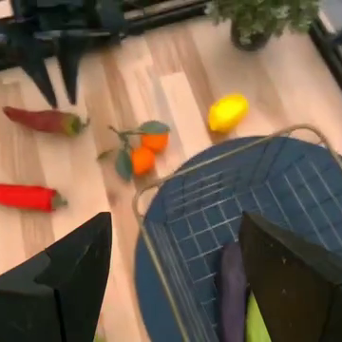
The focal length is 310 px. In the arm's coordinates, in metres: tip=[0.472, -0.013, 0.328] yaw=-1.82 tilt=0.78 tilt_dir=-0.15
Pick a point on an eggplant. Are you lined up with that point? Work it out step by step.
Eggplant: pixel (231, 280)
Spot straight below the gripper: (181, 284)
Offset right in the image ≈ 0.060 m
Offset up in the image ≈ 0.002 m
Image right, in the arm's axes = (cos(yaw), sin(yaw)) = (cos(-1.82), sin(-1.82)) = (-0.247, -0.969)
Image up, in the arm's axes = (-sin(yaw), cos(yaw)) = (0.969, -0.247)
Move = offset right × image right + offset up × image up = 0.060 × (-0.247, -0.969) + 0.002 × (0.969, -0.247) = (-0.013, -0.059) m
New position = tip + move = (0.472, -0.013) + (-0.013, -0.059) = (0.459, -0.072) m
Distance to move = √((-0.013)² + (-0.059)²) = 0.060 m
Lined up (within 0.02 m)? 0.060 ≥ 0.02, so no
